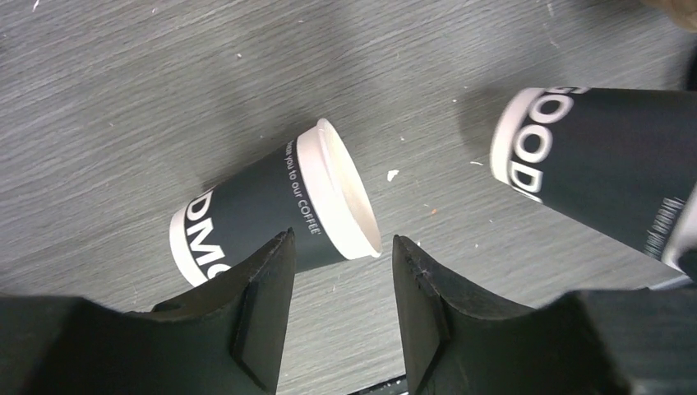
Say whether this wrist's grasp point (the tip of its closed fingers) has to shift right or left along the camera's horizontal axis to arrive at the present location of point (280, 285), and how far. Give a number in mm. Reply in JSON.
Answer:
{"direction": "left", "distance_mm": 20}

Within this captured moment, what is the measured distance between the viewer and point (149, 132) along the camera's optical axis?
0.236 meters

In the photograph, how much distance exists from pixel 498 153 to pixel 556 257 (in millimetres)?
154

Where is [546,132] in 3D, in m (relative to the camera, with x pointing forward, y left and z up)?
(0.182, -0.103, 0.035)

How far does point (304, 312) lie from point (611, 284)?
28.0cm

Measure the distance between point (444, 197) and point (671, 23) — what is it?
0.197m

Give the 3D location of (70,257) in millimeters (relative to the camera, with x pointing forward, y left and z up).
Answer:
(260, 206, -42)

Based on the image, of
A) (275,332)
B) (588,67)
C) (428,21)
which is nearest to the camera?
(275,332)

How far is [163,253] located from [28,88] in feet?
0.440

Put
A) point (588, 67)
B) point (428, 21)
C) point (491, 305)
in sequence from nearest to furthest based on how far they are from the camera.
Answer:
point (491, 305) → point (428, 21) → point (588, 67)

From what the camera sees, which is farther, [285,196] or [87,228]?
[87,228]

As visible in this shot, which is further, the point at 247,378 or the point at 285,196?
the point at 285,196

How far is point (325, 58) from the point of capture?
23.1 centimetres

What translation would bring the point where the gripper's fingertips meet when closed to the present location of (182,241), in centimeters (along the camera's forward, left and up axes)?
(5.6, 9.4, -0.6)

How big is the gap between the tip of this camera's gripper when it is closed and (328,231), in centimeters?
3.2

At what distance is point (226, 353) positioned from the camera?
67 mm

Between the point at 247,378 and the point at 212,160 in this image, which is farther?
the point at 212,160

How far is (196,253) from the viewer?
20.2 centimetres

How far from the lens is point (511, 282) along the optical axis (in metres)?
0.310

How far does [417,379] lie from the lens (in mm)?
97

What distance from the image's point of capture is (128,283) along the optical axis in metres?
0.272

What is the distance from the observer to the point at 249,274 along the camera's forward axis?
0.322 feet

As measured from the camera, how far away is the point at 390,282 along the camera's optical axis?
0.296 m

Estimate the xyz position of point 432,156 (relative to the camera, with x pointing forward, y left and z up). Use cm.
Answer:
(26.2, -6.2, 3.2)

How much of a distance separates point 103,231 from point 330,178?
0.190 metres

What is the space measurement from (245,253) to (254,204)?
0.028 meters

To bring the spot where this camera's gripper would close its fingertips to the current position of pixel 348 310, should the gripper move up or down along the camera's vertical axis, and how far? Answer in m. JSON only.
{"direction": "down", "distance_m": 0.076}
